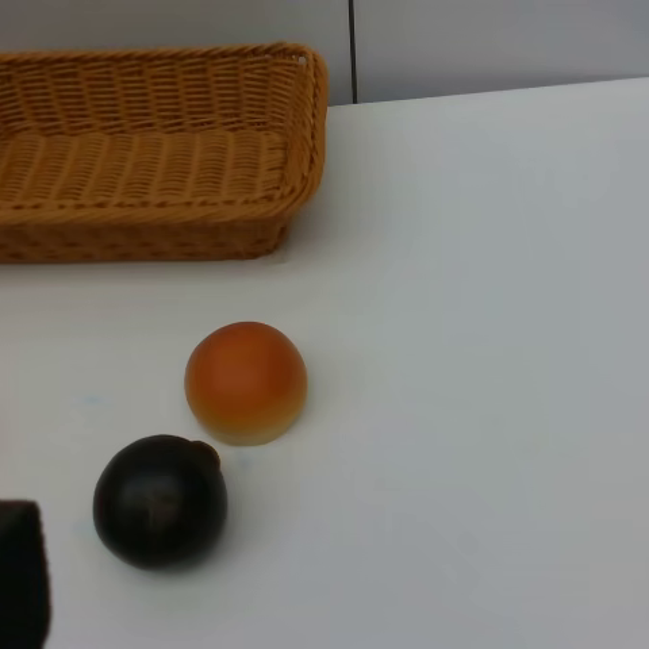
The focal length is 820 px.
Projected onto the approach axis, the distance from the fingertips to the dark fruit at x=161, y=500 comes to 8.4 inches.
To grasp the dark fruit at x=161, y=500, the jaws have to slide left.
